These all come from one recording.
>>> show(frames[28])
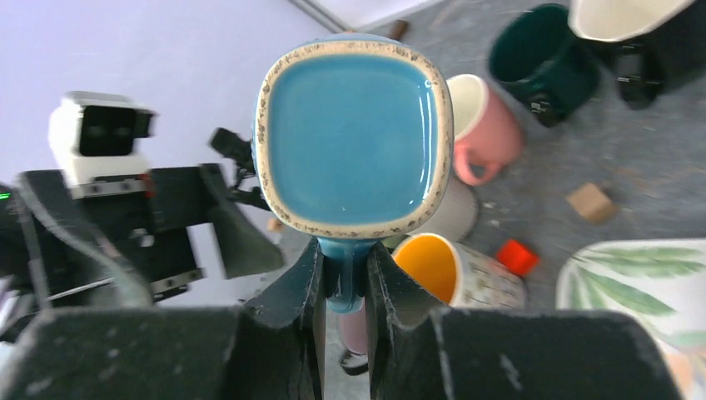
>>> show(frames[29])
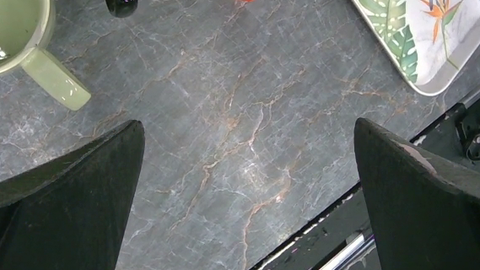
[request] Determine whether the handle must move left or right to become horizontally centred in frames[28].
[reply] left
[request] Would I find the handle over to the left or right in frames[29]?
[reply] left
